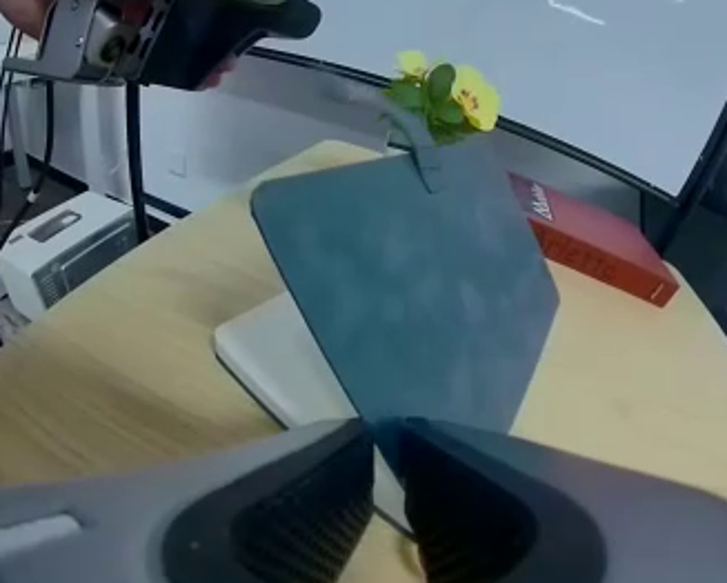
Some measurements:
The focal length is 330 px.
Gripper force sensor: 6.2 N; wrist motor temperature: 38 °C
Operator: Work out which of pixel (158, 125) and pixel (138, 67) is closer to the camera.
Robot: Closer: pixel (138, 67)
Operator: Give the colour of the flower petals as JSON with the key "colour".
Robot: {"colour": "yellow"}
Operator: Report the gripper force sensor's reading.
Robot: The gripper force sensor reads 6.2 N.
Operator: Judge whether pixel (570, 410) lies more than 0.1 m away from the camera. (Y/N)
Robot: Y
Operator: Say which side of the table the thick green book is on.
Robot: Right side, but it's red.
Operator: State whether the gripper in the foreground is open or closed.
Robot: The gripper is closed, with its fingers pinching the edge of a flat panel.
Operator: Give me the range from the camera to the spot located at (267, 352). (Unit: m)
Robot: That's 0.17 m.
